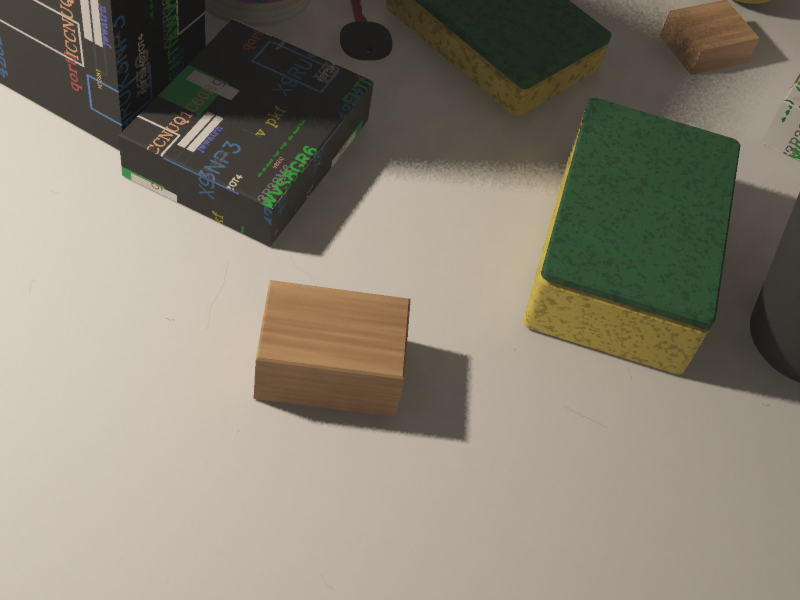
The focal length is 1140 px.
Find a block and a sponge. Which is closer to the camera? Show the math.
Block: at (709, 36), depth ≈ 59.5 cm
Sponge: at (637, 237), depth ≈ 47.3 cm
Depths: 47.3 < 59.5
Closer: sponge
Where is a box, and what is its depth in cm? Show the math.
Location: (246, 130)
Opposite edges: (164, 88), (330, 168)
Apparent size = √((330 - 164)² + (168 - 88)²) = 184 px
Actual size ≈ 8.1 cm
Distance from the camera = focal length · actual size / apparent size = 1140 · 8.1 / 184 = 50.2 cm
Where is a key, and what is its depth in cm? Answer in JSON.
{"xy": [365, 37], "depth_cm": 58.1}
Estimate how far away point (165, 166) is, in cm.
48.8
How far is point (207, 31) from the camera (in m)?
0.57
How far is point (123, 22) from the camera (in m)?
0.46
